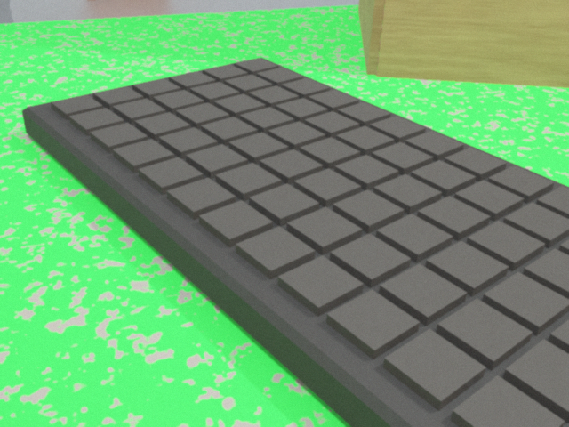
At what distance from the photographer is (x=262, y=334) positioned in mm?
162

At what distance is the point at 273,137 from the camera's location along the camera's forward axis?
0.246 m

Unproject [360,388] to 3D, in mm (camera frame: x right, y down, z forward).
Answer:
(17, 39, 138)

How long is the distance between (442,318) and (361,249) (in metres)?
0.031

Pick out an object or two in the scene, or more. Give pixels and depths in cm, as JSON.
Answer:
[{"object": "keyboard", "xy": [340, 238], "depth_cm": 18.2}]

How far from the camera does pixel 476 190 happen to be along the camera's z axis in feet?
0.690

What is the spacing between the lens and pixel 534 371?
139 millimetres

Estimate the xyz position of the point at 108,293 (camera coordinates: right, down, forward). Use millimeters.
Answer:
(-52, 23, 184)

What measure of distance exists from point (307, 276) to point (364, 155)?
0.258 feet

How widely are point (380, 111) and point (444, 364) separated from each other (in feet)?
0.490

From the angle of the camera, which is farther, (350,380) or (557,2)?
(557,2)

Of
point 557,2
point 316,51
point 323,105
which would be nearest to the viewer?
point 323,105

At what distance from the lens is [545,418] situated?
0.420 feet

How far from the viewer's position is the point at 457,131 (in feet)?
0.971

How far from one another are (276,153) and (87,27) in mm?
255

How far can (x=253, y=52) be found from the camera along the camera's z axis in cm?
38.9

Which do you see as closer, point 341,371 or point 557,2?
point 341,371

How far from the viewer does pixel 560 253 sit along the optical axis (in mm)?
180
